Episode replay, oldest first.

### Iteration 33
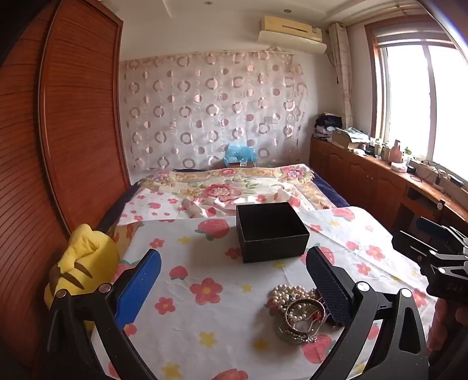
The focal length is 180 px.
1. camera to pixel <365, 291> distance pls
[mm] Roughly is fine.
55 mm
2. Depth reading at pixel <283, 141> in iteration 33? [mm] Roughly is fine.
2138 mm
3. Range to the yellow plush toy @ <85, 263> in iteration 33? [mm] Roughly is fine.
384 mm

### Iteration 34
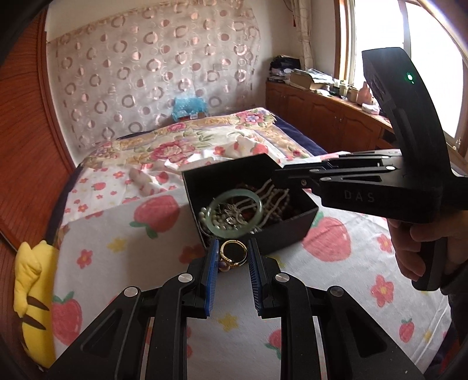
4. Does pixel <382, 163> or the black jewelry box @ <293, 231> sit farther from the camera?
The black jewelry box @ <293, 231>
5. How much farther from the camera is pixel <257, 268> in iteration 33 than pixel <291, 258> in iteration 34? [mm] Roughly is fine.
118 mm
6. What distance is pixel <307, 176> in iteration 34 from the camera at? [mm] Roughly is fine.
140 mm

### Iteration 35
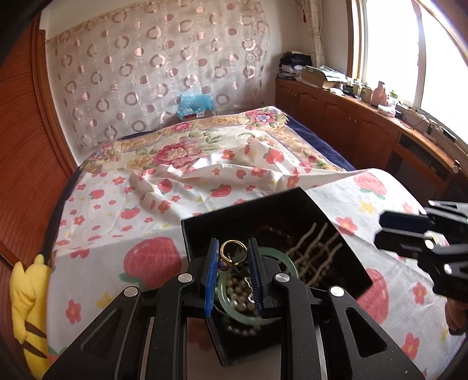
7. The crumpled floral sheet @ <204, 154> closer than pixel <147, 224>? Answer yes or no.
No
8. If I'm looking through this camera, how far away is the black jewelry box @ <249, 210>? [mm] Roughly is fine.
173 mm
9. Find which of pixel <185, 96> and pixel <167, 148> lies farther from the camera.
Pixel <185, 96>

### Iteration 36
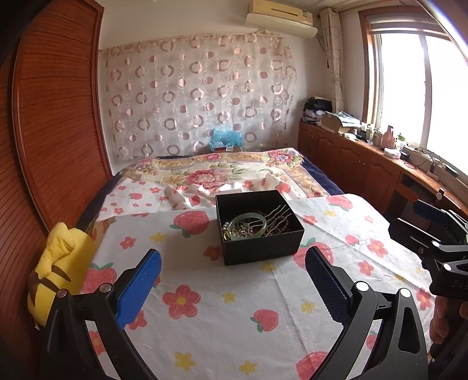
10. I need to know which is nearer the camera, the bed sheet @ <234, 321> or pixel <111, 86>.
The bed sheet @ <234, 321>
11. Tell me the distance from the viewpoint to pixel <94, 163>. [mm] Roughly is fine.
881 mm
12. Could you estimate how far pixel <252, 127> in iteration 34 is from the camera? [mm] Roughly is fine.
1177 mm

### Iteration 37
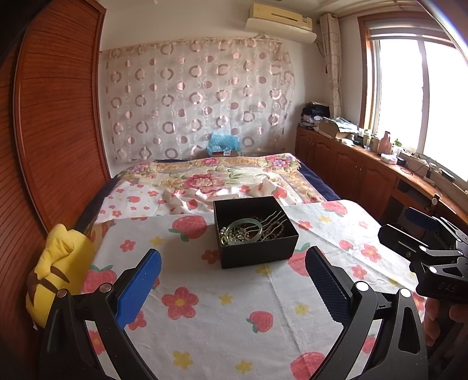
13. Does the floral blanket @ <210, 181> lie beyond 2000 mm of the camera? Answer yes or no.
No
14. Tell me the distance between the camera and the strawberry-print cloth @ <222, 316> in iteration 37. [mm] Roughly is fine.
209 mm
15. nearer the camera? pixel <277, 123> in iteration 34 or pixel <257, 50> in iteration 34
Pixel <277, 123> in iteration 34
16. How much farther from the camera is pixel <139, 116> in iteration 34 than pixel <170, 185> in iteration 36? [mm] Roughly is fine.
561 mm
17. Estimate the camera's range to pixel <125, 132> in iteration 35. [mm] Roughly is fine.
1562 mm
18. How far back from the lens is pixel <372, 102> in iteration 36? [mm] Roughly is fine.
1309 mm
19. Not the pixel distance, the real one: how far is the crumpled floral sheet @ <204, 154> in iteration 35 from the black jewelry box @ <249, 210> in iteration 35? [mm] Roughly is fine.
745 mm
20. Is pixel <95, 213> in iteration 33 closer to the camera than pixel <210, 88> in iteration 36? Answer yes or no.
Yes
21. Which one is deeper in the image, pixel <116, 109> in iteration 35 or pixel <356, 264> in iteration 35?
Pixel <116, 109> in iteration 35
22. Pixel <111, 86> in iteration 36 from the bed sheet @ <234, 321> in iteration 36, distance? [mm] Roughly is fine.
2341 mm
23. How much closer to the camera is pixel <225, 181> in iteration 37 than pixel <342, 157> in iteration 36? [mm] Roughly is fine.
303 mm
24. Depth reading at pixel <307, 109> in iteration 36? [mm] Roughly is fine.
1929 mm
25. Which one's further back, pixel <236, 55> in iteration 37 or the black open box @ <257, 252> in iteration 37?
Pixel <236, 55> in iteration 37
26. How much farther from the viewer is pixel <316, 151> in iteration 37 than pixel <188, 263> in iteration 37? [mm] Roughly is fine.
1549 mm
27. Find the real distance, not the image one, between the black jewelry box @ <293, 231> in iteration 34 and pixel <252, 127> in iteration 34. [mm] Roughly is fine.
1126 mm
